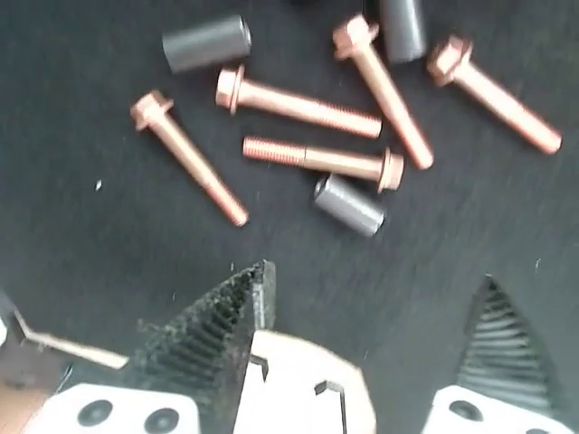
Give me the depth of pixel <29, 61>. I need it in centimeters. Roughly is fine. 19 cm
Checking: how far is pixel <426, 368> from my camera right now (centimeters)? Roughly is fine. 26 cm
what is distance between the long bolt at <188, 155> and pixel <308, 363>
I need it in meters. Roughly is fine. 0.14 m
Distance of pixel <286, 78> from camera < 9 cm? No
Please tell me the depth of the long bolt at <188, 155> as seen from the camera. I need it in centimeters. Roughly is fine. 20 cm
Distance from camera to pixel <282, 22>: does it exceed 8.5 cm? Yes
